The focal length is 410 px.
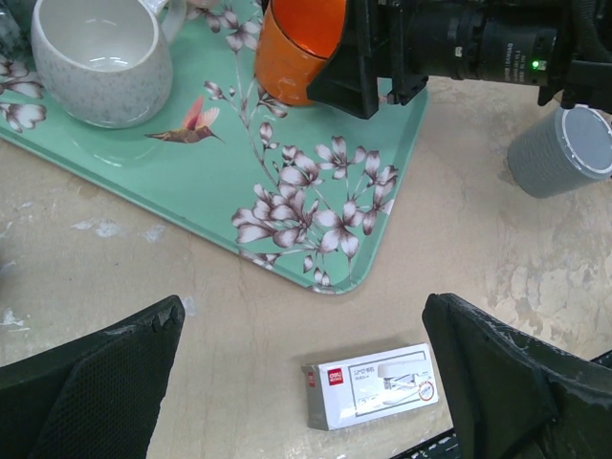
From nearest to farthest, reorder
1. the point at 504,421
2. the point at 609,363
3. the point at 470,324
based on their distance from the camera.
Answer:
the point at 504,421, the point at 470,324, the point at 609,363

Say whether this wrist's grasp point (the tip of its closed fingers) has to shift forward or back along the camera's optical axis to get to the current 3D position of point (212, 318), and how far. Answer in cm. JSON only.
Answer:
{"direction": "forward", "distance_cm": 20.8}

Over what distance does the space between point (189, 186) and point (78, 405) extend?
0.987 ft

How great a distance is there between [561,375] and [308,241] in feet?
1.073

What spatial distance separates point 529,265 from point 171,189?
0.416 meters

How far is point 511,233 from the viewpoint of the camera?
0.490 m

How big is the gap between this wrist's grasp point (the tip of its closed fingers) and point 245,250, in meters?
0.231

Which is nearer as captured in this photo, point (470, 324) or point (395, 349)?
point (470, 324)

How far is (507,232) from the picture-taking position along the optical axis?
0.488 meters

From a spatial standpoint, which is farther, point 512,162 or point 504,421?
point 512,162

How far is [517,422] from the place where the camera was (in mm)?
87

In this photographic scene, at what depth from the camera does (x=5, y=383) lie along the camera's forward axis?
0.079m

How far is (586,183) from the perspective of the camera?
0.459 m

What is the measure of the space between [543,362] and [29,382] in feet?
0.334

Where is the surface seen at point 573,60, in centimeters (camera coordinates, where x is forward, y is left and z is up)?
(24.0, -16.4, 10.4)

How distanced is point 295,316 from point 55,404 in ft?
0.988

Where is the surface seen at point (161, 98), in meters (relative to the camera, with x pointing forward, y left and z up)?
(0.343, 0.118, 0.106)

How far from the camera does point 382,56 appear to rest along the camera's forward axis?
12.90 inches

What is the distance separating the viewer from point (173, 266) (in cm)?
35.8

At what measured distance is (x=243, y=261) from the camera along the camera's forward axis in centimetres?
37.8

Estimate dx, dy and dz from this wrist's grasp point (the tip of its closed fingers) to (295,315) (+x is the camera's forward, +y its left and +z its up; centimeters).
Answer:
(23.1, 1.2, -5.2)

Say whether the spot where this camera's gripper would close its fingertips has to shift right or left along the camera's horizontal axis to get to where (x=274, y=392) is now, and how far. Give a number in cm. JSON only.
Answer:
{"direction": "left", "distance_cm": 2.9}

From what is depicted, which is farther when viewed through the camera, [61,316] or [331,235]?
[331,235]

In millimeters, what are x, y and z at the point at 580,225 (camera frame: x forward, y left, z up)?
(535, -377, 6)

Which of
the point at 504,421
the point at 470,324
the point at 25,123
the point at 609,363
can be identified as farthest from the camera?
the point at 609,363

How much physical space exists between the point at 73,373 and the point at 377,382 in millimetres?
299

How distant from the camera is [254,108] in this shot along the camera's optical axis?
16.49 inches
